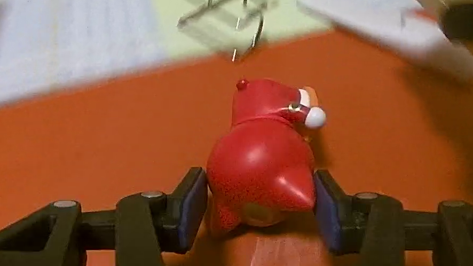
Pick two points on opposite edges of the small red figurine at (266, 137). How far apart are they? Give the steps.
Actual size ≈ 5.9 cm
Endpoints: (255, 225), (274, 81)
Size in the image = sqrt((274 - 255)^2 + (225 - 81)^2) = 145 px
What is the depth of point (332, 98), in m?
0.237
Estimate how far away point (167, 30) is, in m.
0.270
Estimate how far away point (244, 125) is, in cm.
14.8
